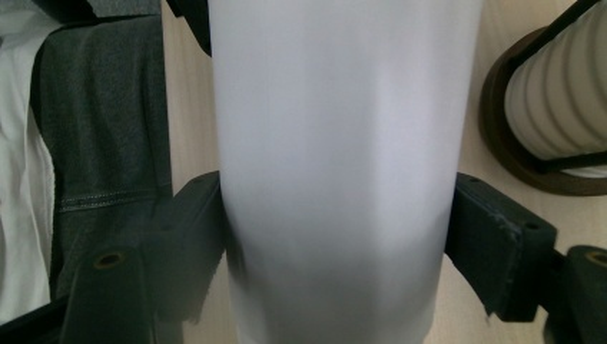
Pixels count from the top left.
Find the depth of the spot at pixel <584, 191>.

17.9 cm

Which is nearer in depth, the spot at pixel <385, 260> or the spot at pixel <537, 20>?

the spot at pixel <385, 260>

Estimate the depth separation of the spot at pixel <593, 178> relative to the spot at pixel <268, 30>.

12.3 cm

